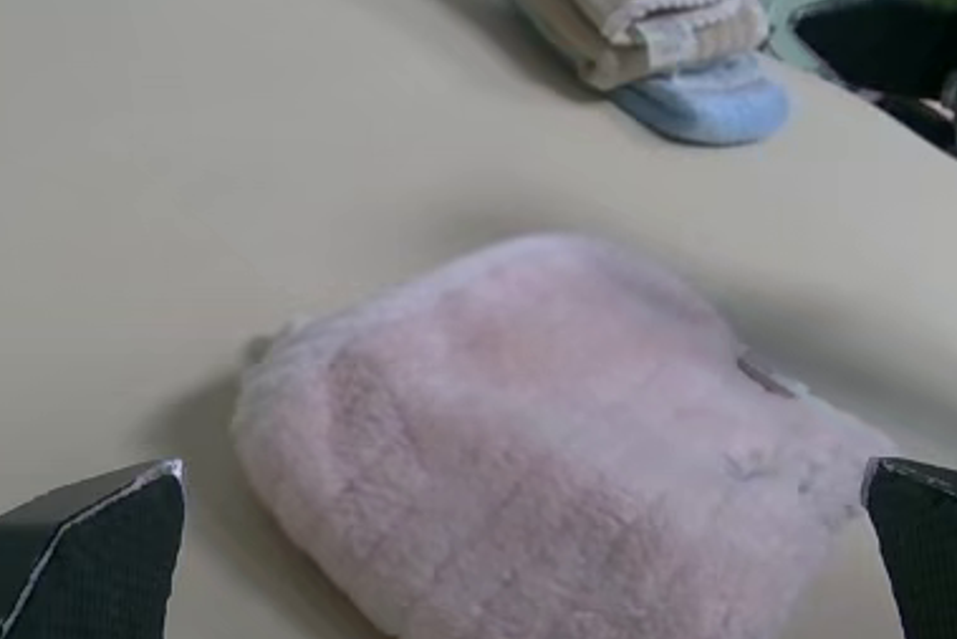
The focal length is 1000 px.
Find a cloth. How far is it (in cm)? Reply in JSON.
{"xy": [723, 102], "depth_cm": 54.2}
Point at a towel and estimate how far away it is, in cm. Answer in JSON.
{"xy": [526, 453], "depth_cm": 20.3}
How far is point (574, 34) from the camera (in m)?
0.52
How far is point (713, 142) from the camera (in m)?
0.54
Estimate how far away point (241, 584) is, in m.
0.19
